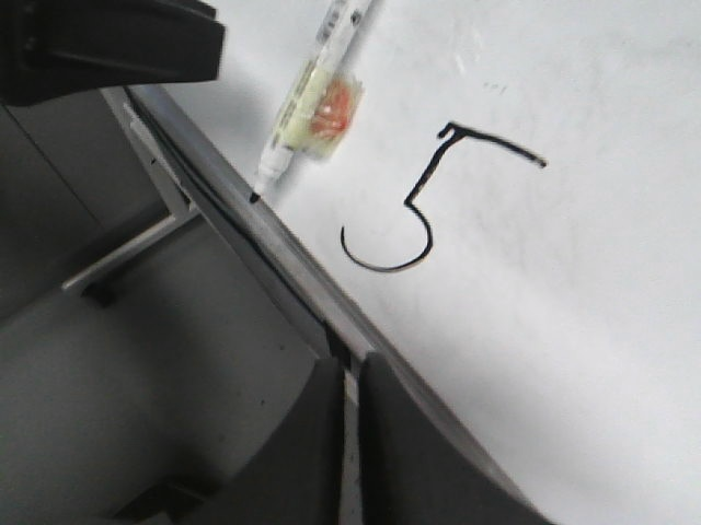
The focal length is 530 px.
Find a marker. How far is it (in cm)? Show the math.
Pixel: (344, 16)
Edges: (290, 91), (318, 104)
Apparent size = sqrt((318 - 290)^2 + (104 - 91)^2) = 31 px
Actual size ≈ 1.5 cm
Distance from the camera = focal length * actual size / apparent size = 530 * 1.5 / 31 = 25.6 cm
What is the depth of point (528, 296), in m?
0.23
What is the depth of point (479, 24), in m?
0.23
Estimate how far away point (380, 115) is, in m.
0.26
